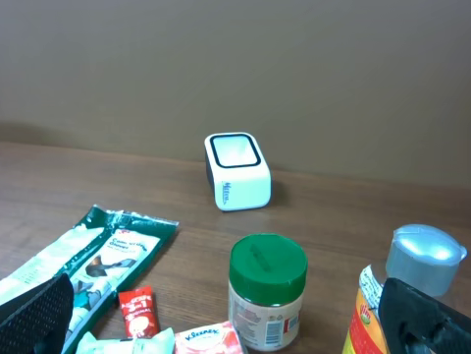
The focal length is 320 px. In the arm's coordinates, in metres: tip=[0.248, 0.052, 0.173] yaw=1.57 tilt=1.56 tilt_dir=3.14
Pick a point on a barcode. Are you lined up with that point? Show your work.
Barcode: pixel (274, 325)
Going straight down, the gripper lands: below the image
Offset right in the image: about 0.041 m
Offset up in the image: about 0.113 m
Image right, in the arm's axes = (cos(yaw), sin(yaw)) = (cos(1.57), sin(1.57)) = (0.001, 1.000)
Image up, in the arm's axes = (-sin(yaw), cos(yaw)) = (-1.000, 0.001)
Move = offset right * image right + offset up * image up = 0.041 * (0.001, 1.000) + 0.113 * (-1.000, 0.001) = (-0.113, 0.041) m
Target = tip + move = (0.248, 0.052) + (-0.113, 0.041) = (0.135, 0.093) m
Distance to move = sqrt((-0.113)^2 + 0.041^2) = 0.120 m
Lined up (within 0.02 m)? 0.120 >= 0.02, so no
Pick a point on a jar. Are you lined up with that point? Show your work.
Jar: pixel (267, 257)
Going straight down, the gripper lands: below the image
Offset right in the image: about 0.036 m
Offset up in the image: about 0.145 m
Image right, in the arm's axes = (cos(yaw), sin(yaw)) = (cos(1.57), sin(1.57)) = (0.001, 1.000)
Image up, in the arm's axes = (-sin(yaw), cos(yaw)) = (-1.000, 0.001)
Move = offset right * image right + offset up * image up = 0.036 * (0.001, 1.000) + 0.145 * (-1.000, 0.001) = (-0.145, 0.036) m
Target = tip + move = (0.248, 0.052) + (-0.145, 0.036) = (0.103, 0.088) m
Distance to move = sqrt((-0.145)^2 + 0.036^2) = 0.149 m
Lined up (within 0.02 m)? 0.149 >= 0.02, so no
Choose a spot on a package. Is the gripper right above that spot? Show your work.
Package: pixel (208, 339)
Going straight down, the gripper lands: below the image
Offset right in the image: about -0.012 m
Offset up in the image: about 0.106 m
Image right, in the arm's axes = (cos(yaw), sin(yaw)) = (cos(1.57), sin(1.57)) = (0.001, 1.000)
Image up, in the arm's axes = (-sin(yaw), cos(yaw)) = (-1.000, 0.001)
Move = offset right * image right + offset up * image up = -0.012 * (0.001, 1.000) + 0.106 * (-1.000, 0.001) = (-0.106, -0.012) m
Target = tip + move = (0.248, 0.052) + (-0.106, -0.012) = (0.142, 0.040) m
Distance to move = sqrt((-0.106)^2 + (-0.012)^2) = 0.107 m
Lined up (within 0.02 m)? 0.107 >= 0.02, so no
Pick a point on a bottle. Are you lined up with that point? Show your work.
Bottle: pixel (427, 254)
Going straight down, the gripper lands: below the image
Offset right in the image: about 0.110 m
Offset up in the image: about 0.066 m
Image right, in the arm's axes = (cos(yaw), sin(yaw)) = (cos(1.57), sin(1.57)) = (0.001, 1.000)
Image up, in the arm's axes = (-sin(yaw), cos(yaw)) = (-1.000, 0.001)
Move = offset right * image right + offset up * image up = 0.110 * (0.001, 1.000) + 0.066 * (-1.000, 0.001) = (-0.066, 0.110) m
Target = tip + move = (0.248, 0.052) + (-0.066, 0.110) = (0.182, 0.162) m
Distance to move = sqrt((-0.066)^2 + 0.110^2) = 0.128 m
Lined up (within 0.02 m)? 0.128 >= 0.02, so no
